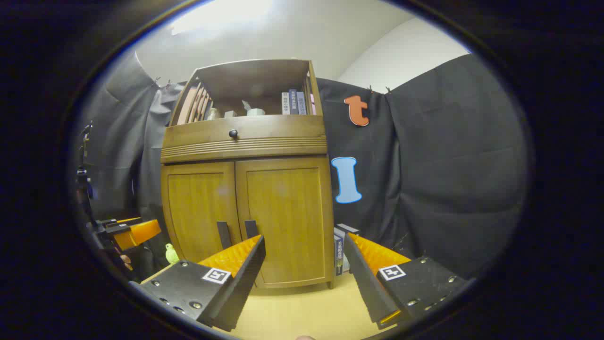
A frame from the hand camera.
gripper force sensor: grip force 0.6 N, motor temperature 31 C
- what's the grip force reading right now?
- it's 0.6 N
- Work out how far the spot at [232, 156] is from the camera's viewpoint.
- Looks like 39.3 cm.
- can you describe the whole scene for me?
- a wooden cabinet stands in front of dark fabric, with some books and other small items on its open top shelf. an orange letter t and a blue letter hang on the fabric to the right, and a few more books stand on the floor beside the cabinet. black and orange gripper parts with square printed markers reach in from the bottom.
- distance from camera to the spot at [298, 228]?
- 41.1 cm from the camera.
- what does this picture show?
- a robot gripper with black and orange jaws is in front of a wooden cabinet with two doors, a drawer and an open shelf on top.
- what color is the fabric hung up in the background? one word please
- black
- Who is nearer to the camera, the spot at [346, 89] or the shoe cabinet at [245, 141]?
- It looks like the shoe cabinet at [245, 141] is nearer.
